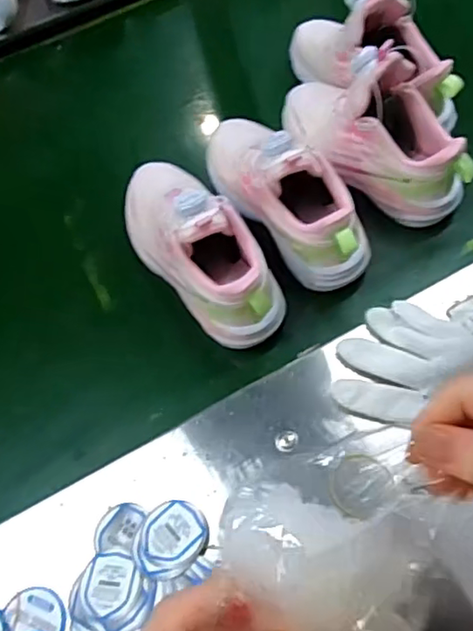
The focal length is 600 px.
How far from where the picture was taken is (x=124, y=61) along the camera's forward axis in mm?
811

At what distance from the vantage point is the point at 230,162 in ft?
1.866

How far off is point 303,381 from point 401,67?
295 millimetres

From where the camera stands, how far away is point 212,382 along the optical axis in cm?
54.4

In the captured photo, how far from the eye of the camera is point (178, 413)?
1.754ft

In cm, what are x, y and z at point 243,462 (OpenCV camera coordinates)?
(0.6, 11.4, 46.9)

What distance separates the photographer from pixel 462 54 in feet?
2.357

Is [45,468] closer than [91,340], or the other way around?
[45,468]

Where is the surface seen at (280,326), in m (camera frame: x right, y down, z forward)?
(0.041, 0.010, 0.548)

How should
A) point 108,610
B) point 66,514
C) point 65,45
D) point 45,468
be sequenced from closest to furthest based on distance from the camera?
point 108,610 → point 66,514 → point 45,468 → point 65,45

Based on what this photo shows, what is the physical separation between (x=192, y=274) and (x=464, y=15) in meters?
0.499

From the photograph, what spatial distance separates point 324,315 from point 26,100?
0.536 metres

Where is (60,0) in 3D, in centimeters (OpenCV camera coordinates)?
(-21.1, -37.9, 73.2)

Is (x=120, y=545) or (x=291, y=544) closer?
(x=291, y=544)

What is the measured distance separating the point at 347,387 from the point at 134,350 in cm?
20.8

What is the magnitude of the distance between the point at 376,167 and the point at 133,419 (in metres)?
0.317

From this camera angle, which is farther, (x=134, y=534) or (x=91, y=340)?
(x=91, y=340)

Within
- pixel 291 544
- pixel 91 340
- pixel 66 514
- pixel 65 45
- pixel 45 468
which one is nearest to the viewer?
pixel 291 544

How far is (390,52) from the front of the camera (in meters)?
0.497

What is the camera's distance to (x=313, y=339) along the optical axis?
551 millimetres

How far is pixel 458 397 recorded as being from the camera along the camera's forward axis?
0.837 ft

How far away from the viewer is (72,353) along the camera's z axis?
571 millimetres

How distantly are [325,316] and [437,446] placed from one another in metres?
0.312
